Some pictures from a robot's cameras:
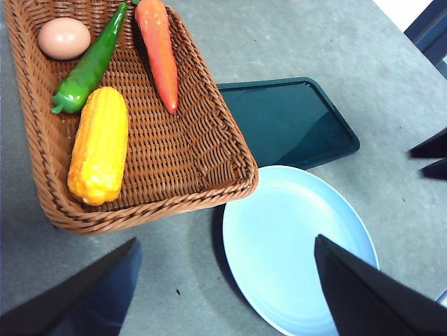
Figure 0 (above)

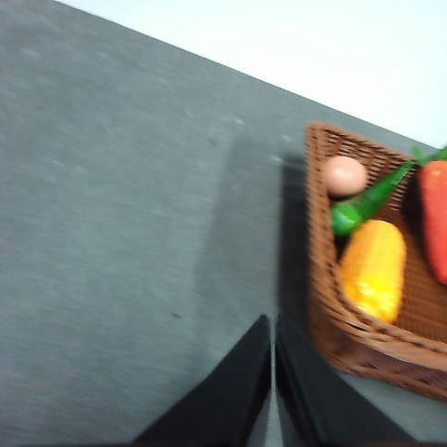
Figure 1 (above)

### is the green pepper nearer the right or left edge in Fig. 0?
Left

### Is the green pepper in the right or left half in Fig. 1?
Right

